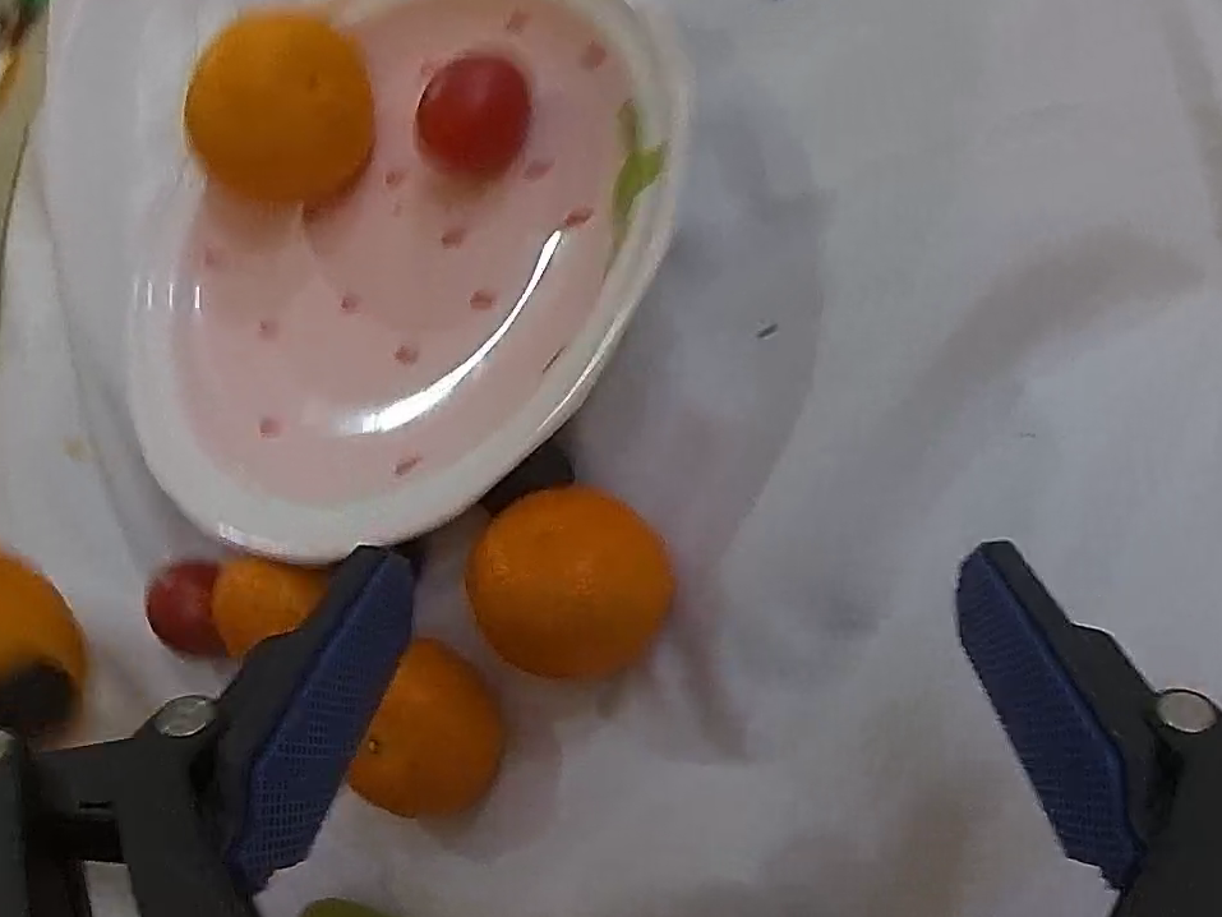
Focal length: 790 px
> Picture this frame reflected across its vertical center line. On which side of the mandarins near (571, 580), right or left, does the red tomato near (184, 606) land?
Right.
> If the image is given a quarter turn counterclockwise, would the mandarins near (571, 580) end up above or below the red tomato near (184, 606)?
Above.
